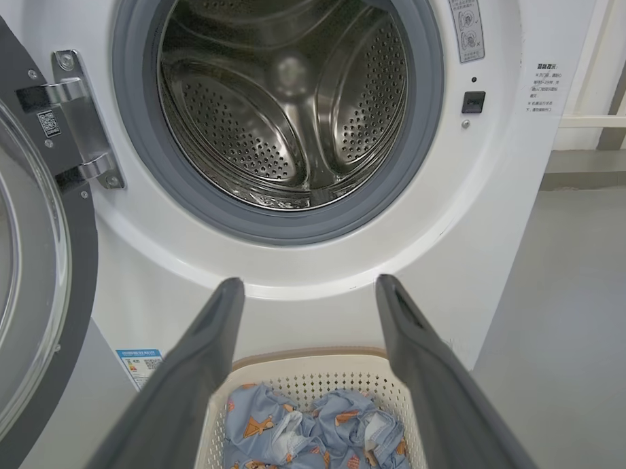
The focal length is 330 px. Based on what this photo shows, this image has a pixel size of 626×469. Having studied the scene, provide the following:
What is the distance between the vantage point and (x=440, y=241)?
42.0 centimetres

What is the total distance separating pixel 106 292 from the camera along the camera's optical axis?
1.460 ft

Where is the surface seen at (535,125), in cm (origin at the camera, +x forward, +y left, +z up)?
(34.4, -23.5, 11.6)

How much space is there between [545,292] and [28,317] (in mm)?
911

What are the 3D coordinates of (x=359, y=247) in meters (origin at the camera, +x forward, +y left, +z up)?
(0.445, -0.062, -0.018)

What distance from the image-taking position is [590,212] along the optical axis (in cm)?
105.4

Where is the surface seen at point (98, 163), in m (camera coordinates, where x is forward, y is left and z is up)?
(0.344, 0.221, 0.073)

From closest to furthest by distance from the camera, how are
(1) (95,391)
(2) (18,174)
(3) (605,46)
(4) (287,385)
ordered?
1. (2) (18,174)
2. (4) (287,385)
3. (1) (95,391)
4. (3) (605,46)

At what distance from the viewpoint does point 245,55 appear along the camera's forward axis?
0.60 meters

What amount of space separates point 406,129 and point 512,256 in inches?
8.94

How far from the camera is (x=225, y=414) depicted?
456 millimetres

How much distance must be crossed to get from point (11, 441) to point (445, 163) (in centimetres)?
48.4

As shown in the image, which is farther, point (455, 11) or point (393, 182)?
point (393, 182)

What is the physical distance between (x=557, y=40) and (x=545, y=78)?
0.113 ft

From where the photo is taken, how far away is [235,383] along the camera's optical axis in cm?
48.0

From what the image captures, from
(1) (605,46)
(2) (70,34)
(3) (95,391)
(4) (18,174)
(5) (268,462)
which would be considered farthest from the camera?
(1) (605,46)

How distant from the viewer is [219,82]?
628mm

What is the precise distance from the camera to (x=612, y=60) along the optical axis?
43.09 inches

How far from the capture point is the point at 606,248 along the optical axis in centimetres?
88.8

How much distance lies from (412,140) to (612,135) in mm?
1542

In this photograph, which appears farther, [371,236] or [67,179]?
[371,236]

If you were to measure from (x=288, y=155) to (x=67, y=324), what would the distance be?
1.661ft

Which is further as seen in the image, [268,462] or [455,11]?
[268,462]
